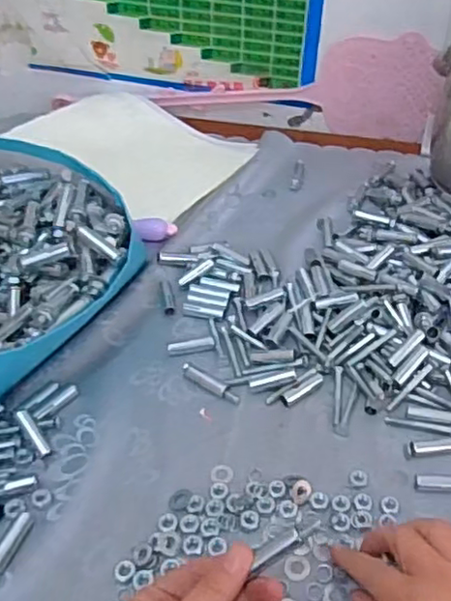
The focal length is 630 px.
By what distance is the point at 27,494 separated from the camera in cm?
44.8

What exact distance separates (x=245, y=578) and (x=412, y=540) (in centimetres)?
10.6

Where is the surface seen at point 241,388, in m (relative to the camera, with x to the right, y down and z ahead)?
(0.014, 0.072, 0.512)

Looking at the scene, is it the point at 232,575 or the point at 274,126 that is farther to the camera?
the point at 274,126

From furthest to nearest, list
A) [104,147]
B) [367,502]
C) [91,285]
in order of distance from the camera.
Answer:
[104,147], [91,285], [367,502]

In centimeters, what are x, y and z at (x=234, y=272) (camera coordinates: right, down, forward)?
(1.1, -2.7, 61.1)

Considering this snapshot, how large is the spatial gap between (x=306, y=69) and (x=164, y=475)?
57.3 centimetres

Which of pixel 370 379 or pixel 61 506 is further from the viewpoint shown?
pixel 370 379

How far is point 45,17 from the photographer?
0.83 metres

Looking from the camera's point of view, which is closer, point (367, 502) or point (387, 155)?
point (367, 502)

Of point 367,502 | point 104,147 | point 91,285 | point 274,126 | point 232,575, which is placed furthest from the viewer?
point 274,126

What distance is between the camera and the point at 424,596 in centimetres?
33.2

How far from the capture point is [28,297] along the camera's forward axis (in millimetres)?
521

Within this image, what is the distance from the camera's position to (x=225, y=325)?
1.846ft

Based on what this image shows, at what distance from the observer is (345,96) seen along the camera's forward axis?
2.693ft

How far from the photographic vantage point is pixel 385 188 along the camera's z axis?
28.45 inches

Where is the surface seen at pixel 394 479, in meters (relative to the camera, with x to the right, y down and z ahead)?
(0.124, 0.131, 0.446)

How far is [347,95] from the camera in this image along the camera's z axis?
0.82m

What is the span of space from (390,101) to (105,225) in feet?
1.52

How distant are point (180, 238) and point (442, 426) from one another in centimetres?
32.5

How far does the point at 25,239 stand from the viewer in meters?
0.55

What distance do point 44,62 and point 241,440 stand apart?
63.2cm

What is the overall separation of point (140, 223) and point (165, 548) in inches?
13.18
